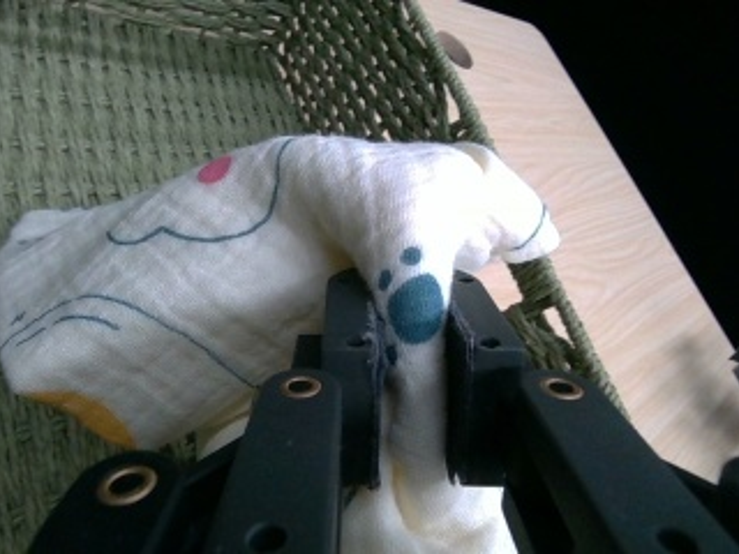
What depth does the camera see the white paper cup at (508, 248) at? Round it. No white paper cup in view, so I can't say.
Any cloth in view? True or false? true
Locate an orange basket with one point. There isn't an orange basket in this view.
